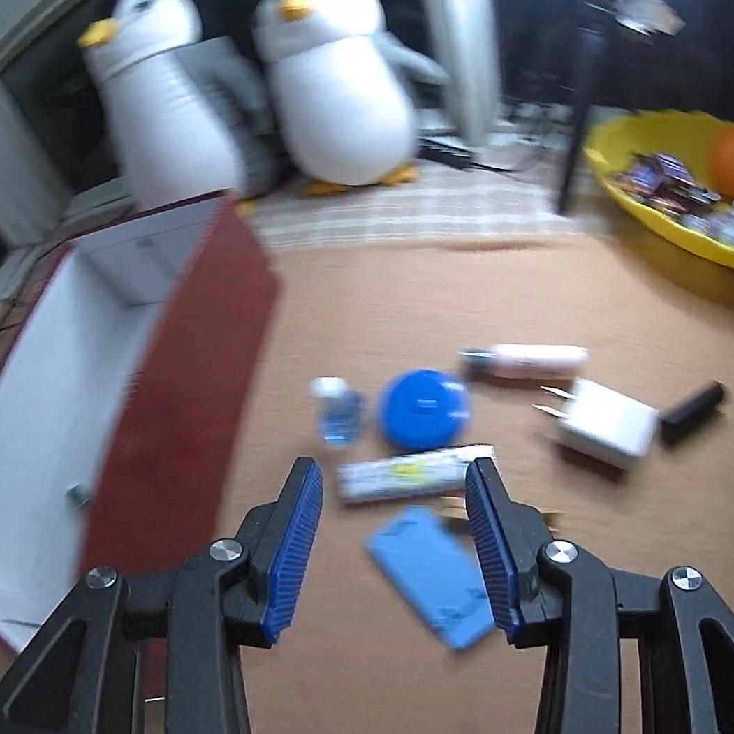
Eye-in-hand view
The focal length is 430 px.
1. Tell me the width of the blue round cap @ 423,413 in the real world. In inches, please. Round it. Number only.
2
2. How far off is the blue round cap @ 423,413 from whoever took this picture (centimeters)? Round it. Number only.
24
